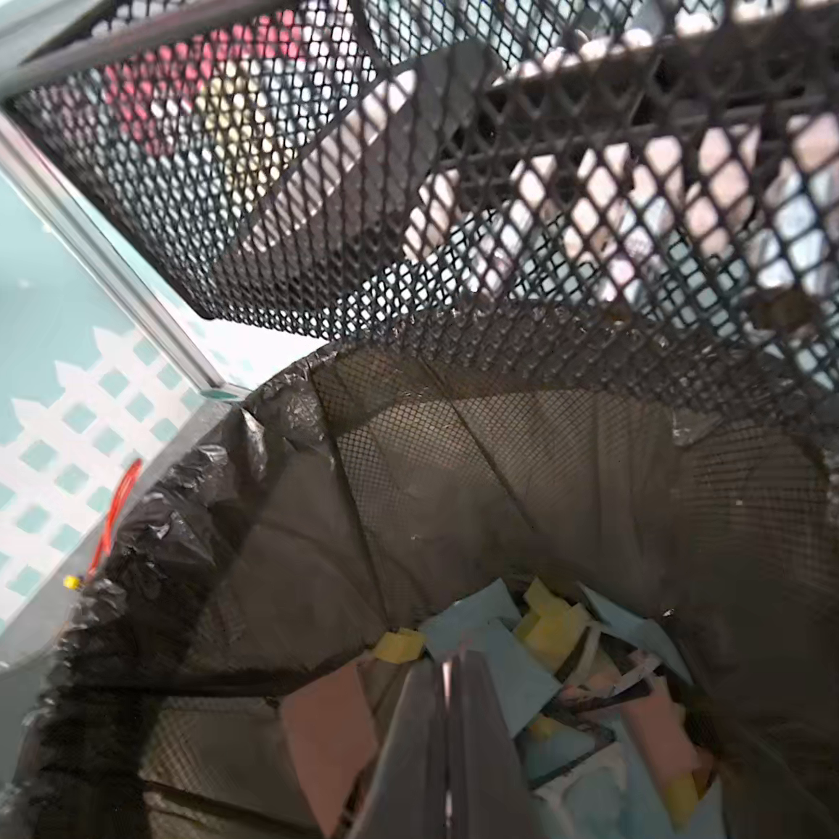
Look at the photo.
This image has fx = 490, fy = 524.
> How far must I push the gripper forward so the fingertips line up with the pink sticky note at column 329, row 726? Use a full sentence.
The remaining forward travel before the fingers are even with the pink sticky note at column 329, row 726 is 12 cm.
> which direction should the robot hand go, and how much, to face the pink sticky note at column 329, row 726 straight on
Use a full sentence.
The planar move that aligns the end effector with the pink sticky note at column 329, row 726 is 7 cm left and 18 cm down.
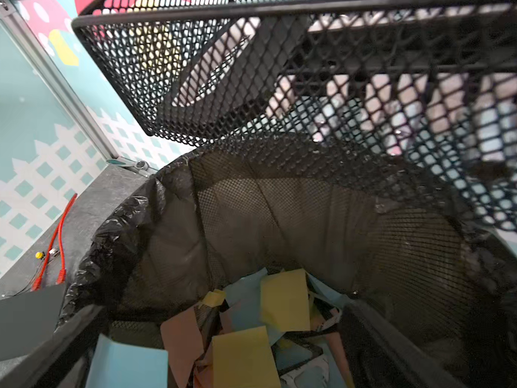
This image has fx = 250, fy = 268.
> How far must I push the gripper forward so the fingertips line up with the blue sticky note at column 247, row 283? Use a full sentence.
The remaining forward travel before the fingers are even with the blue sticky note at column 247, row 283 is 22 cm.
> which direction should the robot hand go, and how much, to face the yellow sticky note at column 245, row 368 straight on
Use a full sentence.
The planar move that aligns the end effector with the yellow sticky note at column 245, row 368 is 3 cm right and 25 cm down.
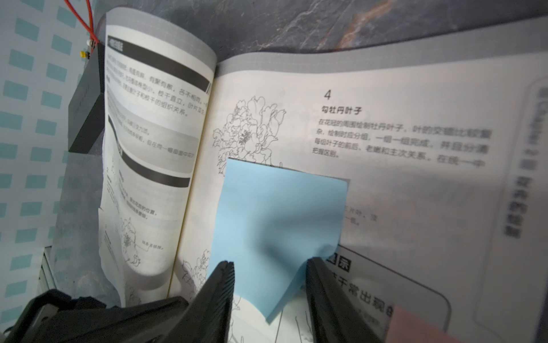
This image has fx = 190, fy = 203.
> How far must I push the gripper forward so the fingertips line up with the book? Use a full sentence.
The remaining forward travel before the fingers are even with the book is 2 cm.
> which direction should the robot hand go, and how much, to face the blue sticky note at column 280, row 210 straight on
Use a full sentence.
The planar move that aligns the end effector with the blue sticky note at column 280, row 210 is 1 cm right and 2 cm up.
